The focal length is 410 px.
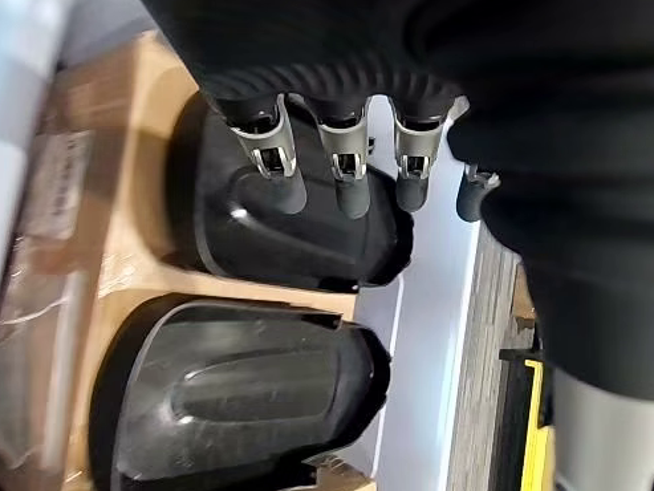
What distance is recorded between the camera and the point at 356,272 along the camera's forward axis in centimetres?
46.4

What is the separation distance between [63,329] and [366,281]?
0.284 meters

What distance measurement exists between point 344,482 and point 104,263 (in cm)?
29.6

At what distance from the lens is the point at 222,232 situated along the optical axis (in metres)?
0.338

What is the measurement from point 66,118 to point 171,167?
3.88 inches

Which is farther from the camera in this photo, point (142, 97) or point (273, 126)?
point (142, 97)

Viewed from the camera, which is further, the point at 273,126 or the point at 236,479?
the point at 236,479

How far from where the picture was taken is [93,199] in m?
0.303

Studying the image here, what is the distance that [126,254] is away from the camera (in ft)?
0.959

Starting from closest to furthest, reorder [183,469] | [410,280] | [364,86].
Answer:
1. [364,86]
2. [183,469]
3. [410,280]

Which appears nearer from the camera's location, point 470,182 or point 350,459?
point 470,182

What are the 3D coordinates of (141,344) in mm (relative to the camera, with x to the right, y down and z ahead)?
(-107, 58, 249)

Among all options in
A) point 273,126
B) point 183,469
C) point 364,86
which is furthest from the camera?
point 183,469

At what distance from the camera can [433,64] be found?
65mm

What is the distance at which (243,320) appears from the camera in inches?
13.67

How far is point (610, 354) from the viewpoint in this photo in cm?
5.1

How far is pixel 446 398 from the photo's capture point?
458 millimetres

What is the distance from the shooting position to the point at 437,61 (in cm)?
6.3

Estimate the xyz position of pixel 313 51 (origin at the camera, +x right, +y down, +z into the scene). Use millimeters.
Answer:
(-2, -33, 77)

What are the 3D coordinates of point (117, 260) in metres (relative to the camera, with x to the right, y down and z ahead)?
(-0.135, 0.011, 0.288)

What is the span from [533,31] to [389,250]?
0.479m

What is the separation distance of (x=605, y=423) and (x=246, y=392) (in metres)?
0.330

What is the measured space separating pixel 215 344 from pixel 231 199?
0.115 metres
